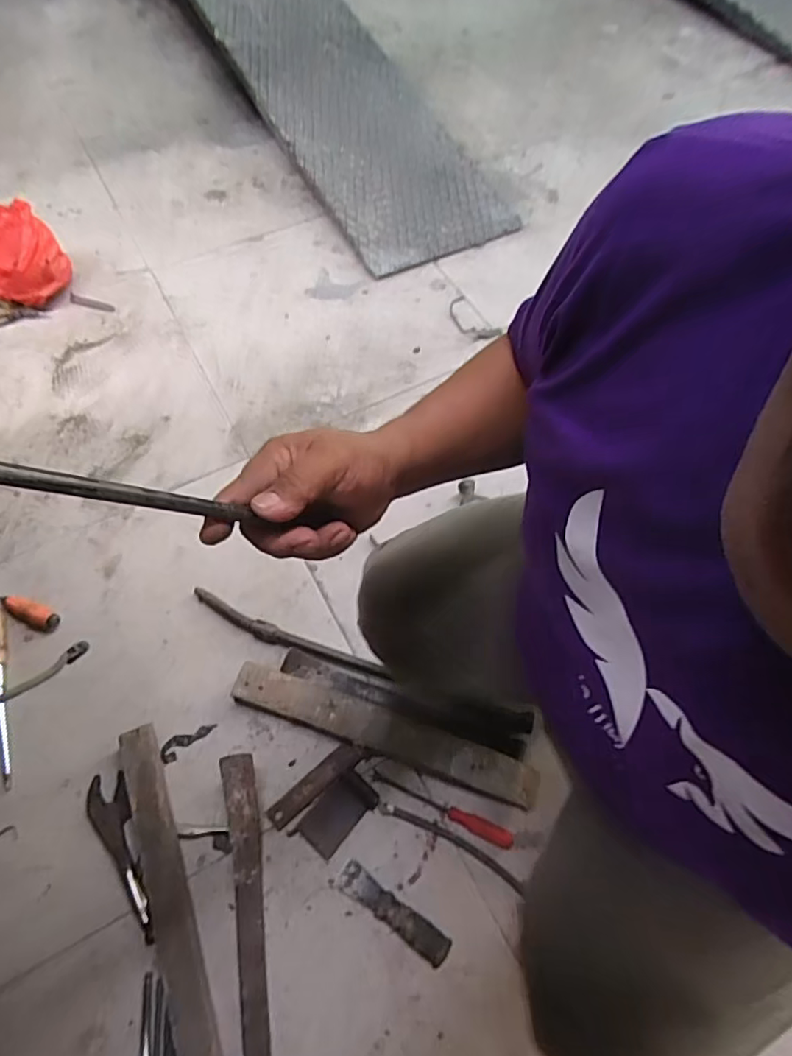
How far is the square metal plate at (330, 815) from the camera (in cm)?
80.9
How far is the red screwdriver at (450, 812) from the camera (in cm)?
80.7
